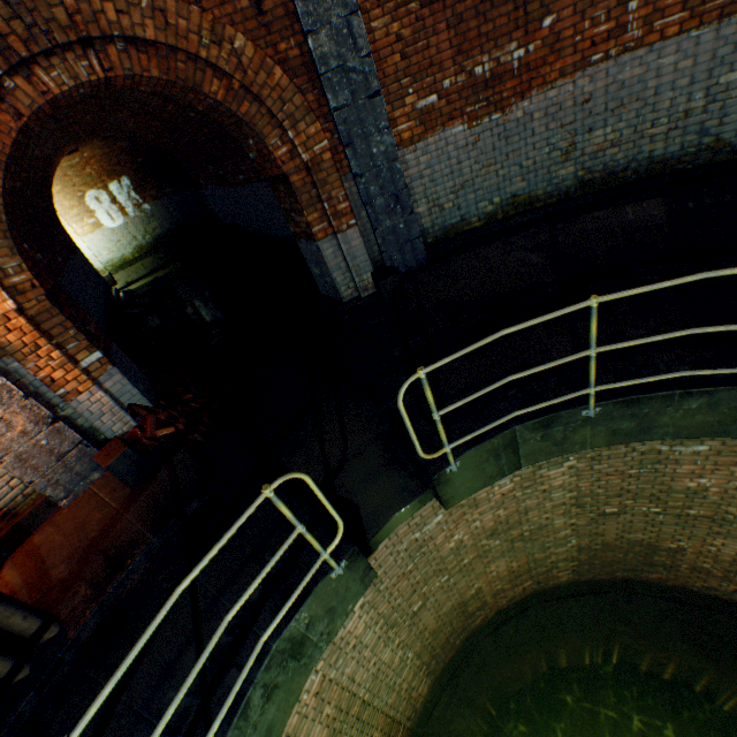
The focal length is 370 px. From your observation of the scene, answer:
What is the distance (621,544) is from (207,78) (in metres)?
8.62

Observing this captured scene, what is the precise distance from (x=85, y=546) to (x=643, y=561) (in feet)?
26.3

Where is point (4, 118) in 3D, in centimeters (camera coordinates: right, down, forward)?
(-355, -244, 359)

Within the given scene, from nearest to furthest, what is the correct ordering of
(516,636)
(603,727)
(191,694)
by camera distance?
(191,694)
(516,636)
(603,727)

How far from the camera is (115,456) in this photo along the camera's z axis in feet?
14.4

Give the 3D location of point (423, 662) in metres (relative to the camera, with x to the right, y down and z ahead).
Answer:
(0.88, 4.72, 5.91)

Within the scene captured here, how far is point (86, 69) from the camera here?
149 inches

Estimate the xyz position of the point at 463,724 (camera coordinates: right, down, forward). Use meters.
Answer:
(2.06, 7.74, 8.00)

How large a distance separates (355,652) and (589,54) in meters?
7.75

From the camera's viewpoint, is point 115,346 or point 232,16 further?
point 115,346

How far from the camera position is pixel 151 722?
2.79 metres

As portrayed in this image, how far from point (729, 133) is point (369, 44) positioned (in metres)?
4.60

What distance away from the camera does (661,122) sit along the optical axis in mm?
4750

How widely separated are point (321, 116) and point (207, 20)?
1.47 m

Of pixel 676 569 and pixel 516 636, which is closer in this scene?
pixel 676 569

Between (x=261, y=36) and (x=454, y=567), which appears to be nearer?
(x=261, y=36)

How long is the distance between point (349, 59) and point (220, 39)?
56.5 inches

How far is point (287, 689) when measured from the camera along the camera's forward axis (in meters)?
3.05

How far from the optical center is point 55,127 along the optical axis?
27.7 feet

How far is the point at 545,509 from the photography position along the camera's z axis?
17.2 ft

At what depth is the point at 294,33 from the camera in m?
4.29

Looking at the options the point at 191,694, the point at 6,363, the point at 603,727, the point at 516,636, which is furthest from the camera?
the point at 603,727

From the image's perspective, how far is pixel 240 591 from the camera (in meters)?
3.34
